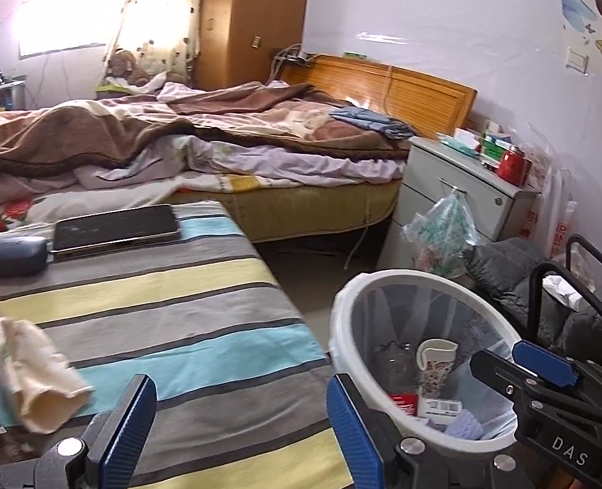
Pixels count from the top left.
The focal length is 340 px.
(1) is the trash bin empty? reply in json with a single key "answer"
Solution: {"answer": "no"}
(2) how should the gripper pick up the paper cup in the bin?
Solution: grip it gently by the sides so it doesn't get crushed.
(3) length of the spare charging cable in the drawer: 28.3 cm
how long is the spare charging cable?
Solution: the spare charging cable is 28.3 cm long.
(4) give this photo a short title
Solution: messy bedroom with a trash bin
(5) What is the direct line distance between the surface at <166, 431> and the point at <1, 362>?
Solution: about 120 mm
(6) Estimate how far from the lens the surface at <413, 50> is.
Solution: about 1465 mm
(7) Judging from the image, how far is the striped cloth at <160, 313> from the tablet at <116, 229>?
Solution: about 153 mm
